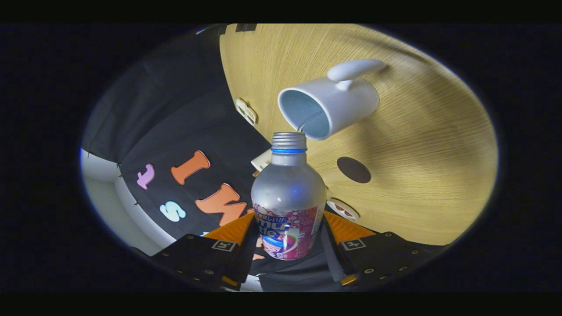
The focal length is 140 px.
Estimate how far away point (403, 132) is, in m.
0.137
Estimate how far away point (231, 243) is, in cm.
7.2
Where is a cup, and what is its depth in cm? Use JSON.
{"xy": [337, 103], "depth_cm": 10.9}
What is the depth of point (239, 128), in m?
0.783
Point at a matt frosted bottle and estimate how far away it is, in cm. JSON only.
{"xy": [288, 193], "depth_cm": 9.3}
